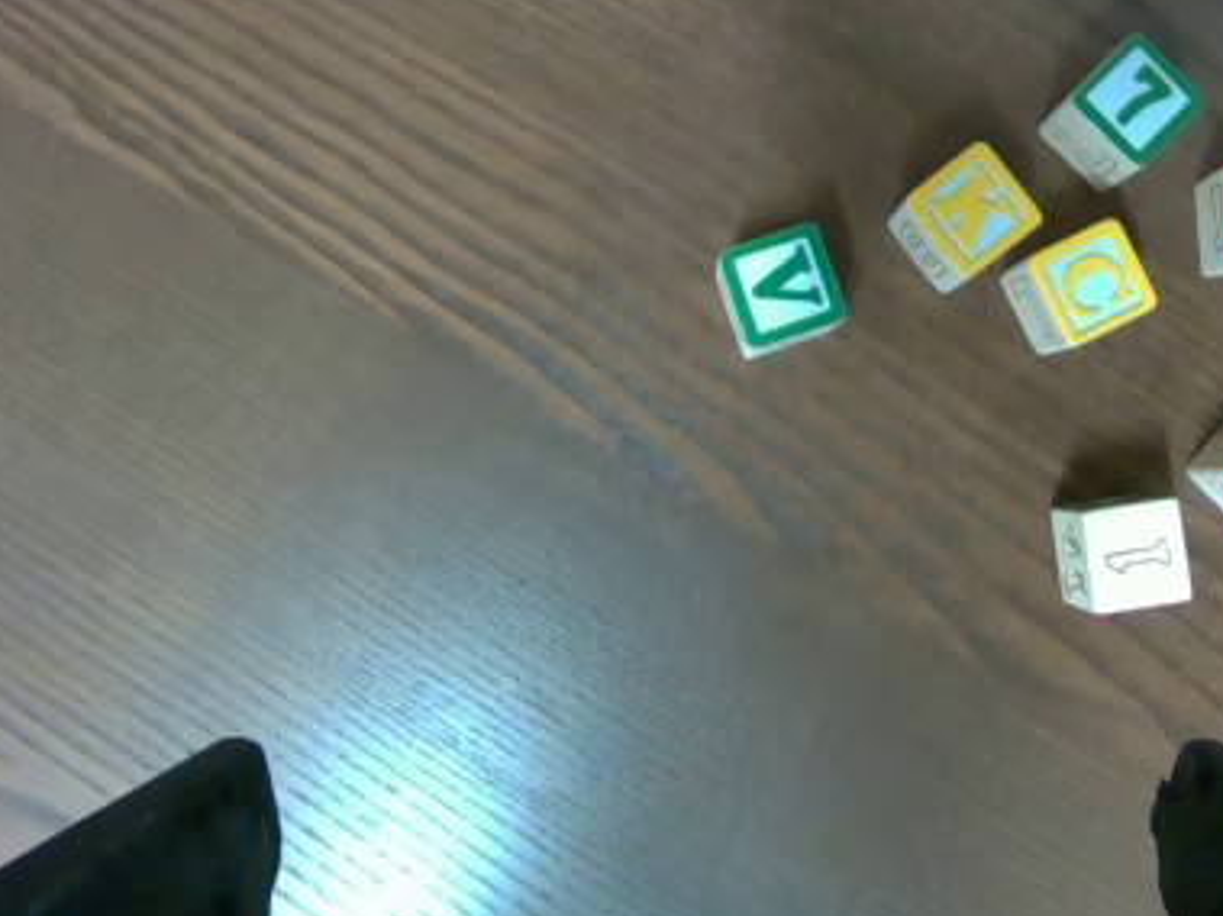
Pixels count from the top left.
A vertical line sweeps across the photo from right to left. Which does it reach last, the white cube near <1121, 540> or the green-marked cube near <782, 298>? The green-marked cube
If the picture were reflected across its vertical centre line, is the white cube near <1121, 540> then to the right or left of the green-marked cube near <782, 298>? Left
